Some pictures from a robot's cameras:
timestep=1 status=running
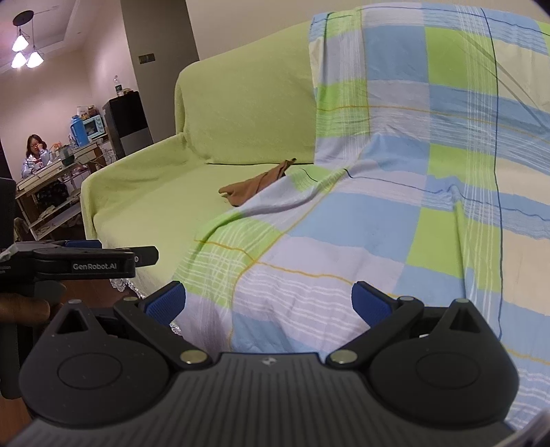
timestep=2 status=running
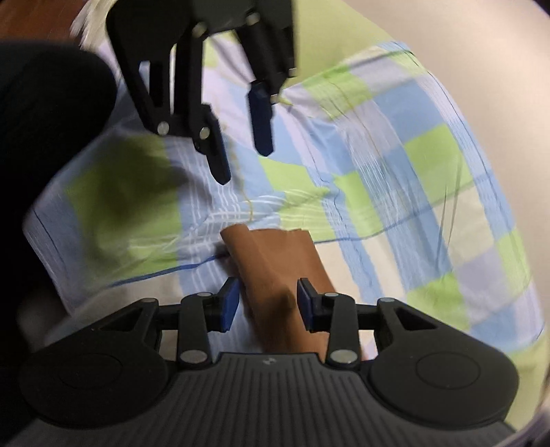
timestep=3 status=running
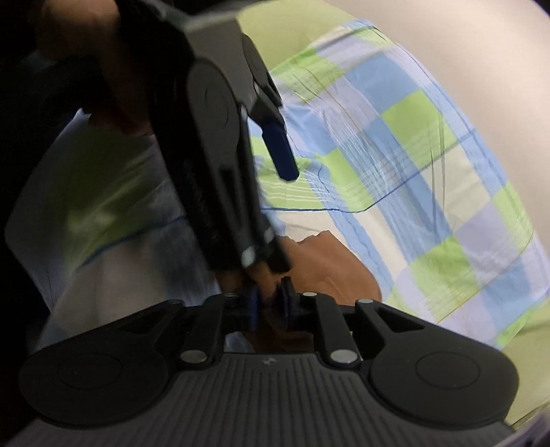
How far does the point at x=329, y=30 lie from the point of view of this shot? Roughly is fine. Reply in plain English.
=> The camera depth at the point at x=329, y=30 is 0.63 metres.
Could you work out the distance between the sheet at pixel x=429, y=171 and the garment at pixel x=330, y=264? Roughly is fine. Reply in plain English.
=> The garment at pixel x=330, y=264 lies at a distance from the sheet at pixel x=429, y=171 of about 0.49 metres.
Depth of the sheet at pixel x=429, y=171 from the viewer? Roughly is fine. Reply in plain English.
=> Looking through the camera, the sheet at pixel x=429, y=171 is about 0.52 metres away.
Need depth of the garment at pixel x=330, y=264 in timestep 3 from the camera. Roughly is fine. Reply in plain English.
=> The z-distance from the camera to the garment at pixel x=330, y=264 in timestep 3 is 0.21 metres.
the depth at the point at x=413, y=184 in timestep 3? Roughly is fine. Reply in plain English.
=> The distance between the lens and the point at x=413, y=184 in timestep 3 is 0.55 metres.
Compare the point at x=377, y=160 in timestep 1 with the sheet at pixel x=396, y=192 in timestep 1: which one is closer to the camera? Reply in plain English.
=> When the point at x=377, y=160 in timestep 1 and the sheet at pixel x=396, y=192 in timestep 1 are compared by distance to the camera, the closer is the sheet at pixel x=396, y=192 in timestep 1.
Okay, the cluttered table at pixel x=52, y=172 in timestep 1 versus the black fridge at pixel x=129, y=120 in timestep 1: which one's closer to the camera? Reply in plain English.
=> Weighing the cluttered table at pixel x=52, y=172 in timestep 1 against the black fridge at pixel x=129, y=120 in timestep 1 for camera distance, the nearer is the cluttered table.
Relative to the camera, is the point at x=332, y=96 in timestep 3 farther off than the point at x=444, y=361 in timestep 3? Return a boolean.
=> True
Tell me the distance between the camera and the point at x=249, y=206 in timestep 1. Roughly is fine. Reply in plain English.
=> Along the camera's viewing axis, the point at x=249, y=206 in timestep 1 is 0.40 metres out.
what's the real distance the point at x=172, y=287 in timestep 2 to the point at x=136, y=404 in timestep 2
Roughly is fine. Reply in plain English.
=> A string stretched from the point at x=172, y=287 in timestep 2 to the point at x=136, y=404 in timestep 2 would measure 0.13 metres.
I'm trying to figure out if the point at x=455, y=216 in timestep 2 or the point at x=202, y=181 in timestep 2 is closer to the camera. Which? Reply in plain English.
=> Looking at the point at x=455, y=216 in timestep 2 and the point at x=202, y=181 in timestep 2, the camera sits closer to the point at x=202, y=181 in timestep 2.
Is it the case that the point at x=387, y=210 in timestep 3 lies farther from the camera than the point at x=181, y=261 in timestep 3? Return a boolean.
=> True
